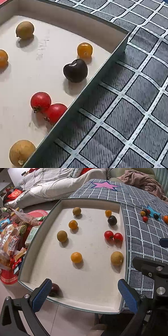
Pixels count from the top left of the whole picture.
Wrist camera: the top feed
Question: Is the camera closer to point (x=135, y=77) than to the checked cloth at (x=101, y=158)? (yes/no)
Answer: no

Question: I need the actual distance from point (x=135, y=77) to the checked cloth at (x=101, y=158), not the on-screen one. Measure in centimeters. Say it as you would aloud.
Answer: eleven centimetres

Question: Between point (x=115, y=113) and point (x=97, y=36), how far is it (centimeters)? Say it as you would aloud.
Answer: eleven centimetres

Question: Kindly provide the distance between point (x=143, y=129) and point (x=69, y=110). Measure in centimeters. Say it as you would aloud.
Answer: nine centimetres

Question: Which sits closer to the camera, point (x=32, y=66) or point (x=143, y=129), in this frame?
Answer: point (x=143, y=129)

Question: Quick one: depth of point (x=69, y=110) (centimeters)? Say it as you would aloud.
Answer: sixteen centimetres

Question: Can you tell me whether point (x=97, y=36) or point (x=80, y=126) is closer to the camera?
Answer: point (x=80, y=126)

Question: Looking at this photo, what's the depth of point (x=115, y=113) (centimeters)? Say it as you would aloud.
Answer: nineteen centimetres

